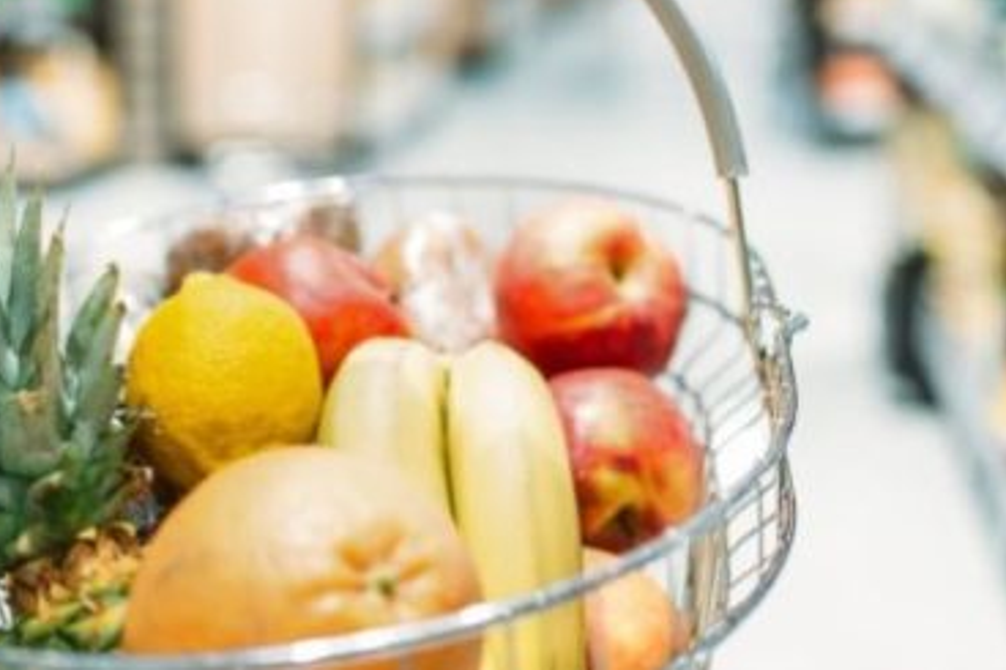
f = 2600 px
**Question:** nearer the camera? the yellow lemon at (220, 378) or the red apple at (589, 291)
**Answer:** The yellow lemon

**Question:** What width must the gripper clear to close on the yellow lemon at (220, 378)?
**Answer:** ~7.3cm

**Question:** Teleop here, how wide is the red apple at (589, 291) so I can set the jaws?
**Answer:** ~8.1cm

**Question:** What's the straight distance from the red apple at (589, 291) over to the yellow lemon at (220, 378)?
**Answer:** ~19.2cm

